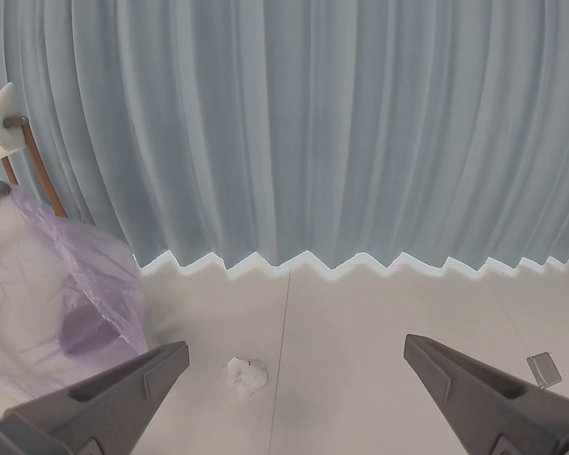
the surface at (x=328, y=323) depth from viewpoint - 65.0 cm
